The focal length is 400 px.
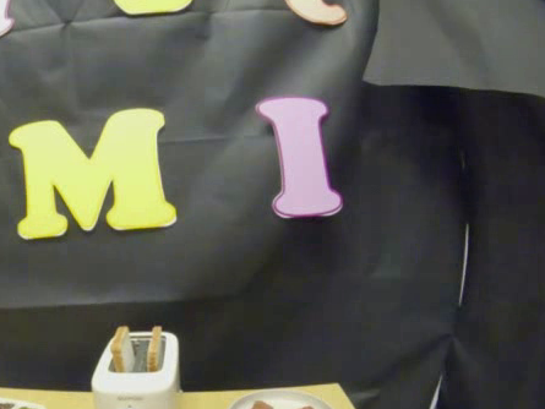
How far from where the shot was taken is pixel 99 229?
79.6 centimetres

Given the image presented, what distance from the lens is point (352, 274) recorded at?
3.076 feet

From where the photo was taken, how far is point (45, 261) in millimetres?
754

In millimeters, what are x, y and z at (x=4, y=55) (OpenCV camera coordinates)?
(-574, -465, 755)

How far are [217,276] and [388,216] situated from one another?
1.522 ft

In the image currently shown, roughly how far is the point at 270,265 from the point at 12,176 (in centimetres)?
62.3

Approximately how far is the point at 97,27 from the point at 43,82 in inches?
8.50

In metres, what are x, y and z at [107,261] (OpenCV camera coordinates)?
(-0.358, 0.138, 0.794)

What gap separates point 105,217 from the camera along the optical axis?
2.639 ft

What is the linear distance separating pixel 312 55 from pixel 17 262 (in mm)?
937

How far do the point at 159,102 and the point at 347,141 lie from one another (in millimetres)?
447

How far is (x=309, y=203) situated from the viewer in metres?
0.919

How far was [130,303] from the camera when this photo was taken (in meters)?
0.797

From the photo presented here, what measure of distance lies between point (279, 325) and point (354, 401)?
1.129ft

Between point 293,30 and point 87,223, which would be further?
point 293,30

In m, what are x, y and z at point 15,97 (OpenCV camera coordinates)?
(-0.551, -0.324, 0.764)

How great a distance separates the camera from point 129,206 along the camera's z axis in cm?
82.1

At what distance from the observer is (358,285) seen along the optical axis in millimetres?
941

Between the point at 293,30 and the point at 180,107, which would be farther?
the point at 293,30

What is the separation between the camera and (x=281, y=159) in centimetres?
91.0
